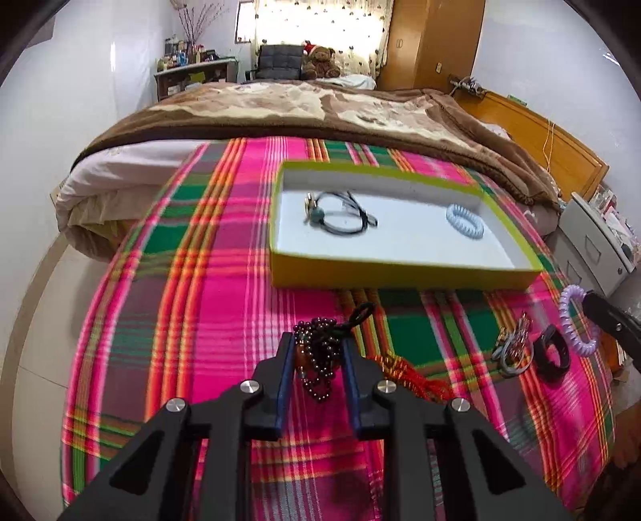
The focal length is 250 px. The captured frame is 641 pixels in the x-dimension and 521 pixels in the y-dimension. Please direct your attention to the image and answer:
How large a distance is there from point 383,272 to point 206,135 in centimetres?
50.8

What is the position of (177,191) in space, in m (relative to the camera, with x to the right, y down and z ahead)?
(-0.160, -0.097, 0.238)

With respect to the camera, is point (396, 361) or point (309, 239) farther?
point (309, 239)

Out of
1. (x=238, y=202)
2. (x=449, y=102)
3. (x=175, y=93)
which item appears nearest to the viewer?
(x=238, y=202)

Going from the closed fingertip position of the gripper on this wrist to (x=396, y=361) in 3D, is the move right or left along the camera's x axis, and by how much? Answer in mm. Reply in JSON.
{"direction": "right", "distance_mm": 50}

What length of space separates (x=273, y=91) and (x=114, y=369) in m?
1.350

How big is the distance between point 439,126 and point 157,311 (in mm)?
1412

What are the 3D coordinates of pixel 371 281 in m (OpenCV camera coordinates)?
(0.039, 0.004, 0.172)

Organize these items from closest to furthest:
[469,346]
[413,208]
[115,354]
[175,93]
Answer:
[115,354] < [469,346] < [413,208] < [175,93]

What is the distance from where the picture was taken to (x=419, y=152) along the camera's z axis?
500 millimetres

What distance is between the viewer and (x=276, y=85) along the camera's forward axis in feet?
3.884

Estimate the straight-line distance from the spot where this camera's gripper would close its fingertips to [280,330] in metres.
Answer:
0.031

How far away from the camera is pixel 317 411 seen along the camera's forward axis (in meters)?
0.122

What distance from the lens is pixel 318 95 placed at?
103.6 cm

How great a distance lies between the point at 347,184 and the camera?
265mm

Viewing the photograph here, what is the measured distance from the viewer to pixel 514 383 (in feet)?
0.447

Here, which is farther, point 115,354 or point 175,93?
point 175,93

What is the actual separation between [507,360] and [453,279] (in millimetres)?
86

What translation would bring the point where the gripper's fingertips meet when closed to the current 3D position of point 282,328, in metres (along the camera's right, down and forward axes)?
(-0.021, -0.002, 0.022)

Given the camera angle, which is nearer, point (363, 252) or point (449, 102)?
point (363, 252)

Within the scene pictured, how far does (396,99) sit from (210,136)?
1.481m

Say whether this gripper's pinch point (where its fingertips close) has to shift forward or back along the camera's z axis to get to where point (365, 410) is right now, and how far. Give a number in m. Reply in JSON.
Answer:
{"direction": "back", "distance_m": 0.061}

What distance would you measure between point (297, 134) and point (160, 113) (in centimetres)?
46.4

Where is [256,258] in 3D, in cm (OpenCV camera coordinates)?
(-4.7, -1.4, 18.9)

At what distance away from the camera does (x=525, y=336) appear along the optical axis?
153 mm

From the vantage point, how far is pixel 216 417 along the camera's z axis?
0.062 m

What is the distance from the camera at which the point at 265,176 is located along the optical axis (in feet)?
0.903
